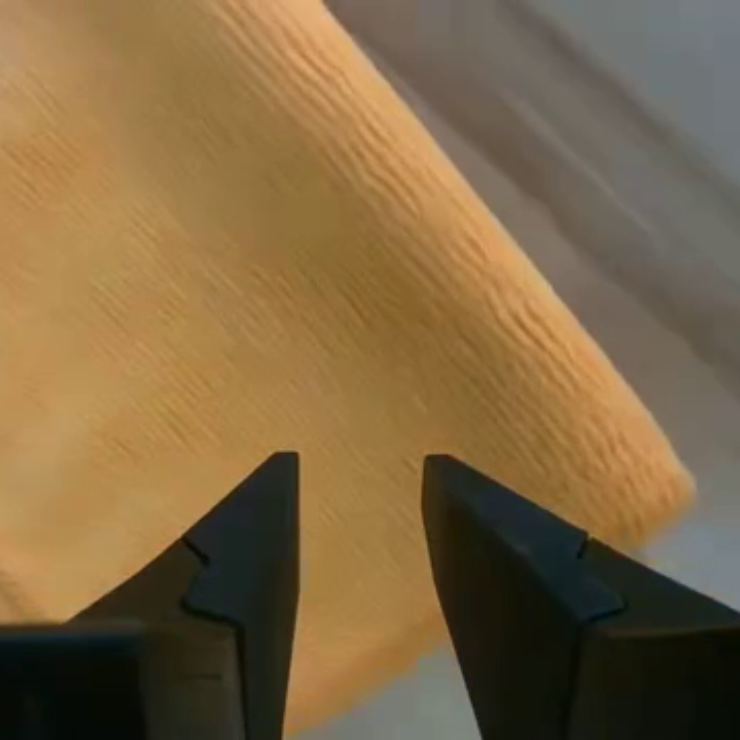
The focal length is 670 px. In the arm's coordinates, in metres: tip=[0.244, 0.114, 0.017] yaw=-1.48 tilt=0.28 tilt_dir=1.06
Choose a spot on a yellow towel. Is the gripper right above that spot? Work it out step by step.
Yellow towel: pixel (101, 253)
Going straight down, the gripper lands at: (395, 443)
Error right in the picture ≈ -0.061 m
Error up in the picture ≈ 0.035 m
Picture right, in the arm's axes = (cos(yaw), sin(yaw)) = (cos(-1.48), sin(-1.48)) = (0.091, -0.996)
Picture up, in the arm's axes = (-sin(yaw), cos(yaw)) = (0.996, 0.091)
Move = error right × picture right + error up × picture up = -0.061 × (0.091, -0.996) + 0.035 × (0.996, 0.091) = (0.029, 0.064) m
Goal = tip + move = (0.244, 0.114) + (0.029, 0.064) = (0.273, 0.178) m
Distance to move = √(0.029² + 0.064²) = 0.070 m
Lined up (within 0.02 m)? 0.070 ≥ 0.02, so no
